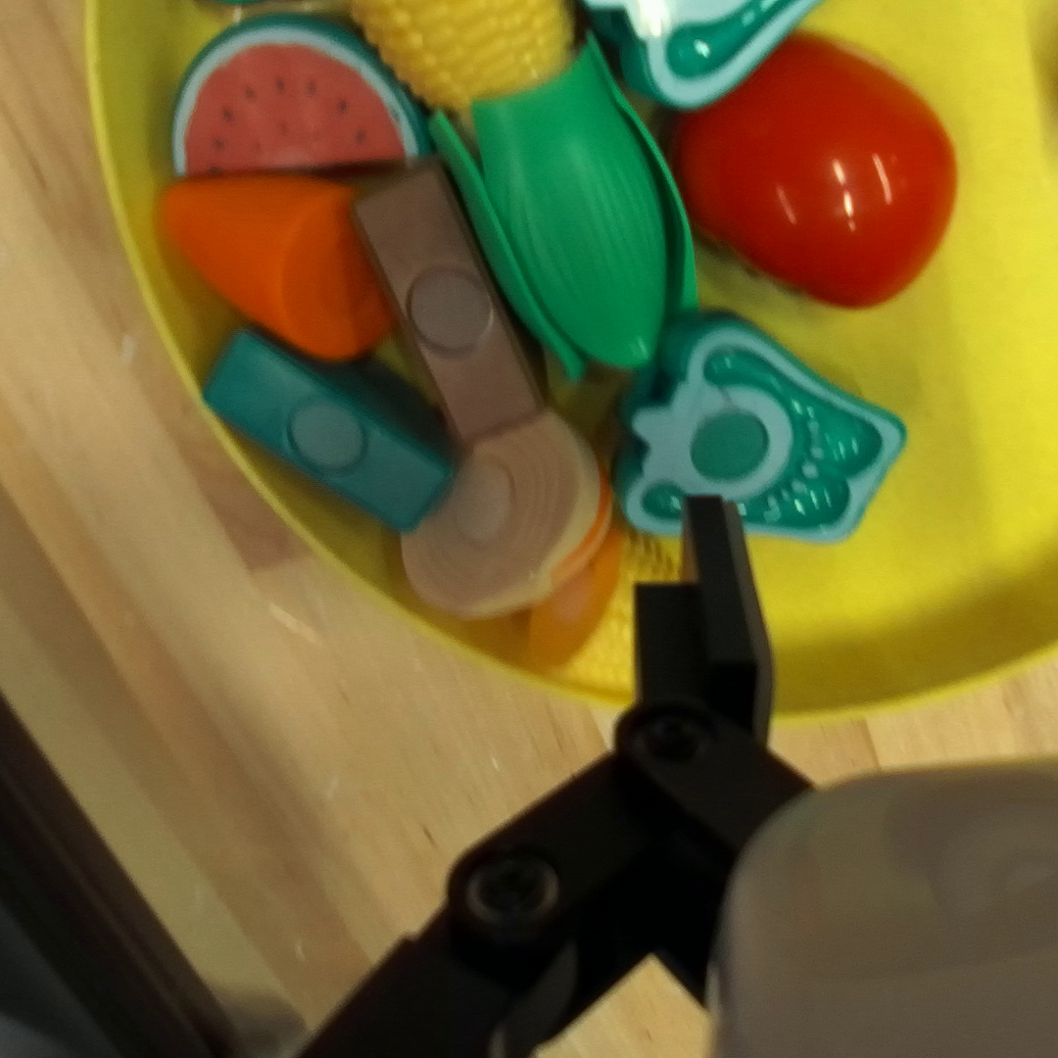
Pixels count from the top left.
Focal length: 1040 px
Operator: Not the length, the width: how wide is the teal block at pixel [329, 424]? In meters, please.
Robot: 0.027 meters, roughly.
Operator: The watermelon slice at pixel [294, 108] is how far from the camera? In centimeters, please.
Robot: Around 19.3 centimeters.
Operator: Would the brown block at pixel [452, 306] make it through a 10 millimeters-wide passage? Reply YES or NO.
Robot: NO
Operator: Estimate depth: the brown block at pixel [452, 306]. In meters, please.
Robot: 0.203 meters.
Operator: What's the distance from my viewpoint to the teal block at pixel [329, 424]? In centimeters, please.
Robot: 21.7 centimeters.
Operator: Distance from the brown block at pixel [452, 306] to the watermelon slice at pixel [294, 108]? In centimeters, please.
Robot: It's about 4.5 centimeters.
